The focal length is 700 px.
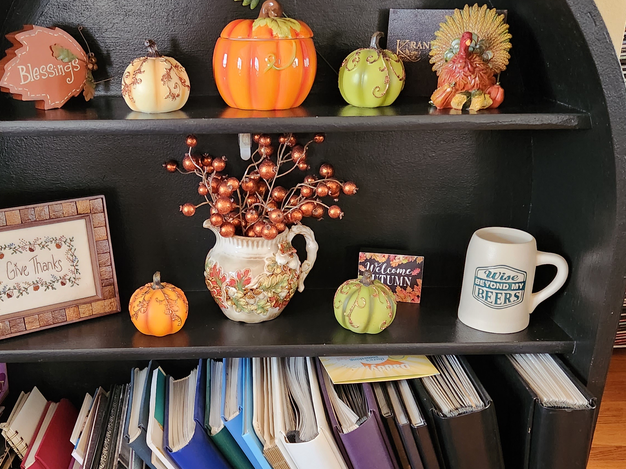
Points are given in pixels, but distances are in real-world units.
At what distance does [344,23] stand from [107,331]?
632 mm

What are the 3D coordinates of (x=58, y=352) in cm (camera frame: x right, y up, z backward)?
(-39, -18, -102)

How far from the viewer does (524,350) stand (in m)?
1.11

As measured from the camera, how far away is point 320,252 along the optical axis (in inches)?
50.1

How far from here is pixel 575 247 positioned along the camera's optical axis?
113 centimetres

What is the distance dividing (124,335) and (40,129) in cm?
35

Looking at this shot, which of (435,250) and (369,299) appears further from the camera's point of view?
(435,250)

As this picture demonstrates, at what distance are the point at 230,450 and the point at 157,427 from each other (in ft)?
0.39

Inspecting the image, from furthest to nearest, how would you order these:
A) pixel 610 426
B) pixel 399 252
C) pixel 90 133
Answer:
1. pixel 610 426
2. pixel 399 252
3. pixel 90 133

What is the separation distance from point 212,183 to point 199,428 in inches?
15.3

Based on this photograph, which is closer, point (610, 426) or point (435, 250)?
point (435, 250)

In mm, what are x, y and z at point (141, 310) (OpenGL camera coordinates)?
(-268, -119, -1063)

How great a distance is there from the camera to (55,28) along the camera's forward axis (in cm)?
108

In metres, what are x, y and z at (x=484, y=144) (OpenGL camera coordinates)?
(0.29, 0.15, -1.25)

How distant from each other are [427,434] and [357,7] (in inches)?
27.0

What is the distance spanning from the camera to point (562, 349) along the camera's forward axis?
111cm

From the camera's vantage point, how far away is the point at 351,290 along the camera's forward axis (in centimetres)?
110

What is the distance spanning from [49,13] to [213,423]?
703 millimetres

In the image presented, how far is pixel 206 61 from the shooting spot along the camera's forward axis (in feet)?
3.81

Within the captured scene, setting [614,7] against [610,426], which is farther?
[610,426]

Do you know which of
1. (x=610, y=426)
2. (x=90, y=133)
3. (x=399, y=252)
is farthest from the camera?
(x=610, y=426)

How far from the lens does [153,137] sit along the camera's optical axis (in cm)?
118

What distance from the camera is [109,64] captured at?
1.14 meters
